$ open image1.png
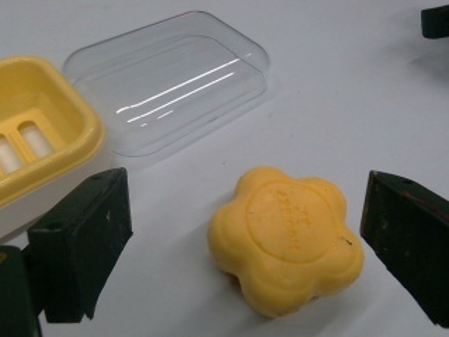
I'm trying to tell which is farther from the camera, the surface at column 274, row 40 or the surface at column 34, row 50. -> Of the two, the surface at column 274, row 40 and the surface at column 34, row 50, the farther is the surface at column 274, row 40.
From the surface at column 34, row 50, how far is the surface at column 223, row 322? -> The Euclidean distance from the surface at column 34, row 50 to the surface at column 223, row 322 measures 30.5 cm.
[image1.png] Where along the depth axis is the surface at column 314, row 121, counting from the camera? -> The surface at column 314, row 121 lies at roughly 29.4 cm from the camera.
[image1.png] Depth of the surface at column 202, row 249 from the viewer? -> The surface at column 202, row 249 sits 21.4 cm from the camera.
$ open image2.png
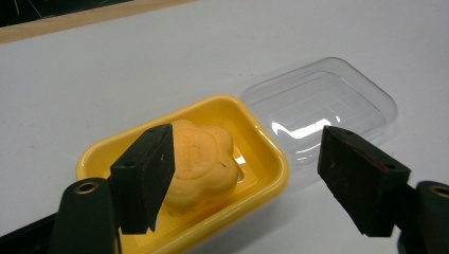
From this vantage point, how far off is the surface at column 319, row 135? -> The surface at column 319, row 135 has a depth from the camera of 29.5 cm.
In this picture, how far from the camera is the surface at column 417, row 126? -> The range from the camera to the surface at column 417, row 126 is 29.7 cm.
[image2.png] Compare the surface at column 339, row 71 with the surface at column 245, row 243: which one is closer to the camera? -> Of the surface at column 339, row 71 and the surface at column 245, row 243, the camera is closer to the surface at column 245, row 243.
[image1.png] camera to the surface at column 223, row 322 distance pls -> Seen from the camera, the surface at column 223, row 322 lies at a depth of 18.8 cm.
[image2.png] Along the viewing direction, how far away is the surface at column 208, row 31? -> Looking through the camera, the surface at column 208, row 31 is about 38.9 cm away.
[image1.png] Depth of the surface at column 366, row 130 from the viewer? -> Looking through the camera, the surface at column 366, row 130 is about 29.3 cm away.
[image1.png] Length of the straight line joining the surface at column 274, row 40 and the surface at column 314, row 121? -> The direct distance between the surface at column 274, row 40 and the surface at column 314, row 121 works out to 12.9 cm.
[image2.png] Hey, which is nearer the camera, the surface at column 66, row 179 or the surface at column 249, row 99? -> Between the surface at column 66, row 179 and the surface at column 249, row 99, the lens is nearest to the surface at column 66, row 179.
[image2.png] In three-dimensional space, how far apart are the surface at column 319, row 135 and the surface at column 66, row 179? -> As the crow flies, the surface at column 319, row 135 to the surface at column 66, row 179 is 30.0 cm.
